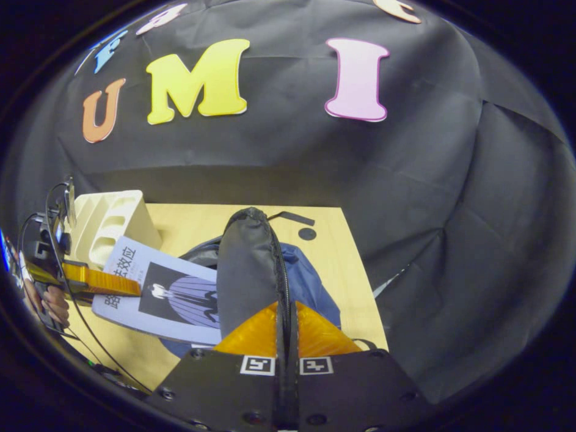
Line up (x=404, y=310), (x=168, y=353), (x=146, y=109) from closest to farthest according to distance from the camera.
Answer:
(x=168, y=353) → (x=146, y=109) → (x=404, y=310)

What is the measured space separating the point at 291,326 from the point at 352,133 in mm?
564

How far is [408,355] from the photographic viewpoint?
2.024 ft

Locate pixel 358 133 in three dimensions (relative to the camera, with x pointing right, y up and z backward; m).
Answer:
(0.198, 0.270, -0.508)

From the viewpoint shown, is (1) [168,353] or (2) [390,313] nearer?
(1) [168,353]

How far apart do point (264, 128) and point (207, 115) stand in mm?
183

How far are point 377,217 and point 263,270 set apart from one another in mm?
641

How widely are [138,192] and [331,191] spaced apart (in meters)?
0.604

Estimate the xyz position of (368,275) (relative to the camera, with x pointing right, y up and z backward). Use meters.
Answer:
(0.404, -0.328, -0.903)

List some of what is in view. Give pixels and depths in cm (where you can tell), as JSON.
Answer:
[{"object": "schoolbag", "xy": [307, 281], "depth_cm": 41.0}, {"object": "book", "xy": [167, 294]}]

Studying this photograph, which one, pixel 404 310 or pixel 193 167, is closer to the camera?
pixel 193 167

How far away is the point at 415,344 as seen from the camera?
607 mm

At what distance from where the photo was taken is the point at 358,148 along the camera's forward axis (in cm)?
54.1

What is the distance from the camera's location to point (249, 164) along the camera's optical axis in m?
0.604

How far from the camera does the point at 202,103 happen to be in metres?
0.479

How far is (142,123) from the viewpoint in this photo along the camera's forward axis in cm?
50.1

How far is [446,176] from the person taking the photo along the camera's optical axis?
52.9cm

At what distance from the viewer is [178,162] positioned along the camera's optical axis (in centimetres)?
60.2
